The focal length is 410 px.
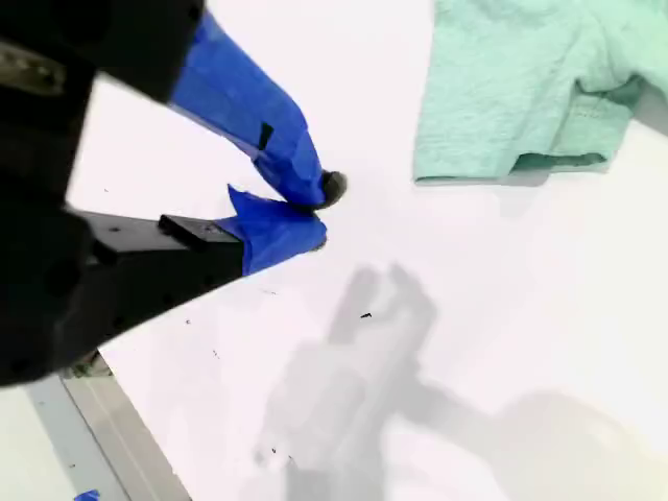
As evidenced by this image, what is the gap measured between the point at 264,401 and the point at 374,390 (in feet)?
0.196

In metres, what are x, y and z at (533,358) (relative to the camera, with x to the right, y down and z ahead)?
(0.065, 0.034, 0.135)

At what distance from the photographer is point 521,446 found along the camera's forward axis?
0.438ft

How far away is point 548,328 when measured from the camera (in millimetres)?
134

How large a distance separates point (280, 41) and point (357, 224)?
11.7 cm

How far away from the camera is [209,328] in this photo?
0.224 metres

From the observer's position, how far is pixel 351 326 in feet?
0.586

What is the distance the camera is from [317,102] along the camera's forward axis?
20.2 cm

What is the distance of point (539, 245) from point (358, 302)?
0.075 metres

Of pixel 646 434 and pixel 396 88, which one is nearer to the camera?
pixel 646 434

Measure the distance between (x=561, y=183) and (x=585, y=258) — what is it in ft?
0.087

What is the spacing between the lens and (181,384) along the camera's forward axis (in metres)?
0.231

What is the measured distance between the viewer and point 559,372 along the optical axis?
0.428ft

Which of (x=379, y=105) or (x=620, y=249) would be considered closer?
(x=620, y=249)

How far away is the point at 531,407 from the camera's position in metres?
0.134

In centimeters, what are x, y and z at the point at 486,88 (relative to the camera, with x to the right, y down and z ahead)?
(5.4, -6.1, 14.8)

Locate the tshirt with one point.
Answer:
(532, 94)

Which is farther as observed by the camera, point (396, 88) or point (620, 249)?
point (396, 88)
